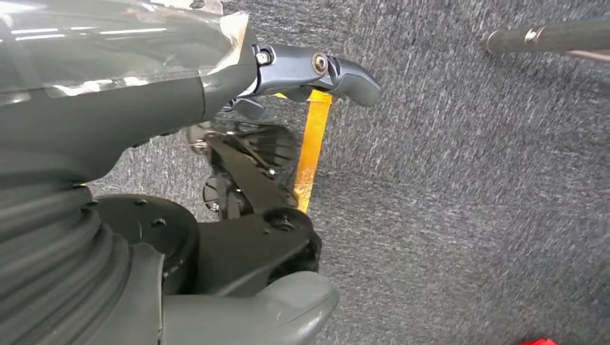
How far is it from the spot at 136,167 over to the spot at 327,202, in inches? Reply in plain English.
The direct distance between the spot at 136,167 and the spot at 327,202 works out to 15.1 inches.
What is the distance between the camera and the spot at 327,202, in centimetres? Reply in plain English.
From where the picture was taken, the spot at 327,202 is about 63.9 centimetres away.
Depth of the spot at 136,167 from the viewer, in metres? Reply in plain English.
The spot at 136,167 has a depth from the camera of 0.606 metres.
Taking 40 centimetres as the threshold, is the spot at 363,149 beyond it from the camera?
Yes
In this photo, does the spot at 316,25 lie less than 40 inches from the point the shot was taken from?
Yes
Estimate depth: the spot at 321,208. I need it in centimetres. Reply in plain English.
Seen from the camera, the spot at 321,208 lies at a depth of 64.6 centimetres.
